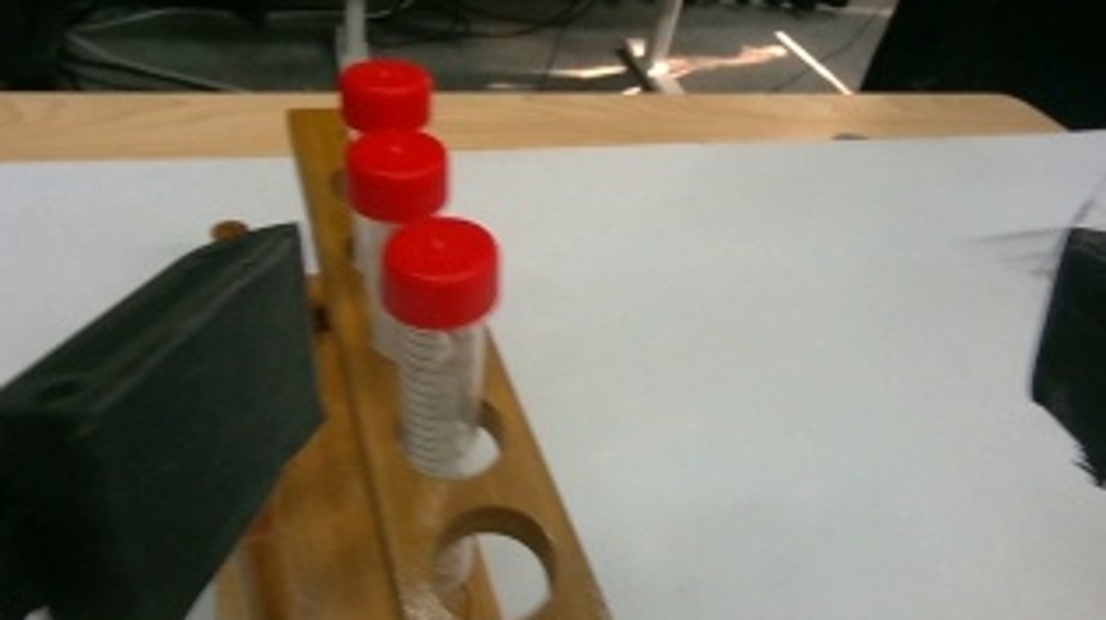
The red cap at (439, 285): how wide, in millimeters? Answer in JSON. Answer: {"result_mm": 19}
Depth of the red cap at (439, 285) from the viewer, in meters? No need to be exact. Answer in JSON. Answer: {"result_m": 0.13}
